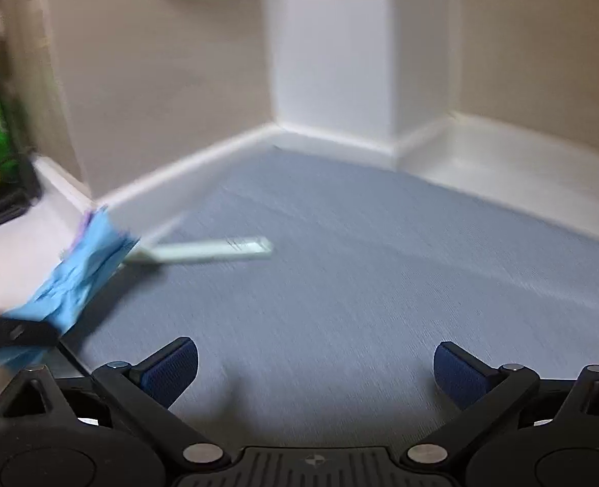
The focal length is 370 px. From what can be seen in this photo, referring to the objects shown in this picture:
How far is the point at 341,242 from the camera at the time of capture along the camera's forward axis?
29.3 centimetres

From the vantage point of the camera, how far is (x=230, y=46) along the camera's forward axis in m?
0.345

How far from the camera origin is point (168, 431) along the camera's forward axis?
63 millimetres

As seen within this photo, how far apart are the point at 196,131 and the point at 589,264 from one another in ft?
1.214

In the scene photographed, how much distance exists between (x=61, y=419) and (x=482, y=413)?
0.085 metres

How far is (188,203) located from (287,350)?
0.657ft

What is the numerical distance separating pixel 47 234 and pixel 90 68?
23.4cm

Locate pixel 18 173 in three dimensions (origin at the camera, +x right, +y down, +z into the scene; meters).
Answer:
(-0.427, -0.107, 0.453)

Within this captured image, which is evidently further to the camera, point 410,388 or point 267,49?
point 267,49

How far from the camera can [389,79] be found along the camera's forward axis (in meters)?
0.311

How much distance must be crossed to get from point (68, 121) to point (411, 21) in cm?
31.7

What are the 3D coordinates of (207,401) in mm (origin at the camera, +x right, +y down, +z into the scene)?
(-52, 87, 194)

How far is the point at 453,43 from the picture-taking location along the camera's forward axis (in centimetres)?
37.2

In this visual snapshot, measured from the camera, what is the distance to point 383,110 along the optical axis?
0.331 metres

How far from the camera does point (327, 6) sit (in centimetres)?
30.8

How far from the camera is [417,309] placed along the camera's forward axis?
23.4 cm

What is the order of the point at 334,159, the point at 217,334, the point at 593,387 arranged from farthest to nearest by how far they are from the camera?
the point at 334,159 > the point at 217,334 > the point at 593,387

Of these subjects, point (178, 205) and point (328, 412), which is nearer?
point (328, 412)

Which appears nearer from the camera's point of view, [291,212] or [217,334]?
[217,334]

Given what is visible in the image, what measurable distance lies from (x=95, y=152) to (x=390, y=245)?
10.12 inches

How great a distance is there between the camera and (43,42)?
0.230m

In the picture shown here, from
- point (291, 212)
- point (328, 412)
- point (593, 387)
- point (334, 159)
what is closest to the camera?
point (593, 387)

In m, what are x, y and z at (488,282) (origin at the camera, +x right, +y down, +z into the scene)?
(0.132, 0.027, 0.242)
